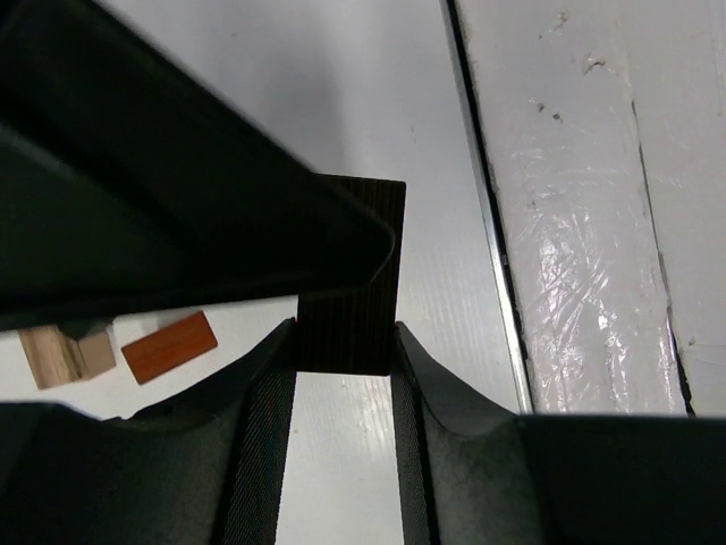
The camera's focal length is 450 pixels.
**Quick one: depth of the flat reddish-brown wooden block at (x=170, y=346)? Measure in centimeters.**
31.5cm

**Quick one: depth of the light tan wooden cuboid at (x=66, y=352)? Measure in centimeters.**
30.5cm

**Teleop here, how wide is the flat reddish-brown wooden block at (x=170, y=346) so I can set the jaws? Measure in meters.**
0.031m

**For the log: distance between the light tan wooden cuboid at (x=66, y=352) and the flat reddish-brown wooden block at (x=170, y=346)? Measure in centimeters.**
7.0cm

